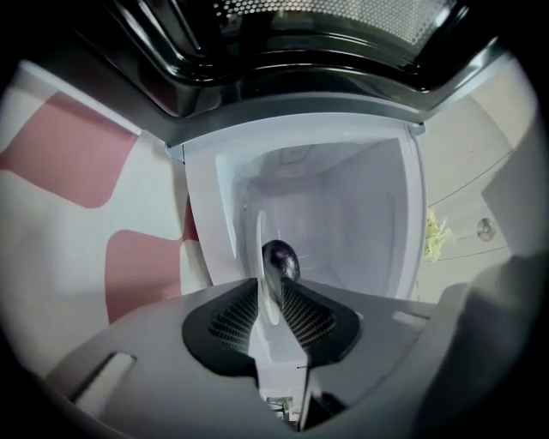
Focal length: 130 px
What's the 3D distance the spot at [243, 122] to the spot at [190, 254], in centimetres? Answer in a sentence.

The 3D distance between the spot at [243, 122] and the spot at [190, 254] comes to 12.3 cm.

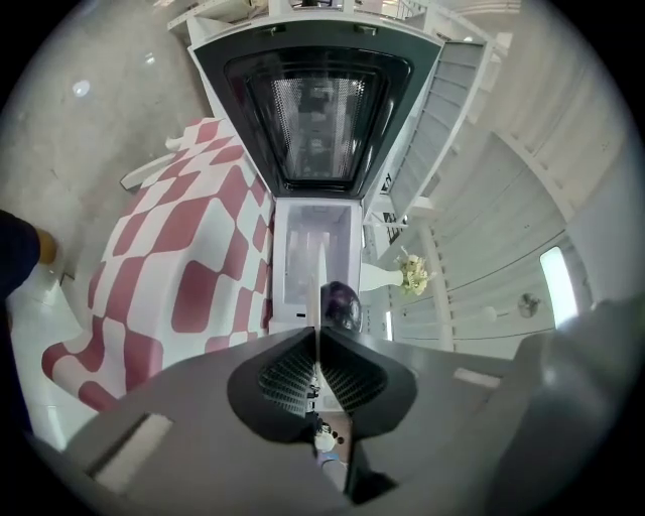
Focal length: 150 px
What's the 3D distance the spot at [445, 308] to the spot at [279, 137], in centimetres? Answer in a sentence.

The 3D distance between the spot at [445, 308] and the spot at [279, 137] comes to 278.2 cm.

